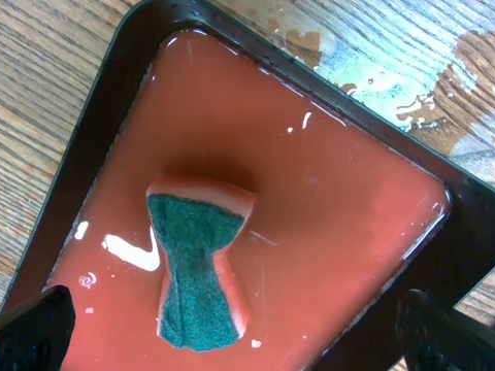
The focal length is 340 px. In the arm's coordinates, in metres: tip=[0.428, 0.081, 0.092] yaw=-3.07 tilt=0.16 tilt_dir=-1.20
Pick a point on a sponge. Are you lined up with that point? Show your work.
Sponge: at (199, 207)
Spot straight below the gripper: (241, 213)
Error right in the image ≈ -0.020 m
Error up in the image ≈ 0.004 m
Image right, in the arm's axes = (cos(yaw), sin(yaw)) = (cos(-3.07), sin(-3.07)) = (-0.997, -0.072)
Image up, in the arm's axes = (-sin(yaw), cos(yaw)) = (0.072, -0.997)
Move = error right × image right + error up × image up = -0.020 × (-0.997, -0.072) + 0.004 × (0.072, -0.997) = (0.020, -0.003) m
Goal = tip + move = (0.428, 0.081) + (0.020, -0.003) = (0.448, 0.078) m
Length of the move = √(0.020² + (-0.003)²) = 0.02022 m
Lined up (within 0.02 m)? 0.02022 ≥ 0.02, so no
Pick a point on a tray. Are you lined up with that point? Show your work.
Tray: at (467, 247)
Spot straight below the gripper: (241, 213)
Error right in the image ≈ 0.123 m
Error up in the image ≈ -0.024 m
Image right, in the arm's axes = (cos(yaw), sin(yaw)) = (cos(-3.07), sin(-3.07)) = (-0.997, -0.072)
Image up, in the arm's axes = (-sin(yaw), cos(yaw)) = (0.072, -0.997)
Move = error right × image right + error up × image up = 0.123 × (-0.997, -0.072) + (-0.024) × (0.072, -0.997) = (-0.124, 0.015) m
Goal = tip + move = (0.428, 0.081) + (-0.124, 0.015) = (0.304, 0.096) m
Length of the move = √((-0.124)² + 0.015²) = 0.125 m
Lined up (within 0.02 m)? 0.125 ≥ 0.02, so no
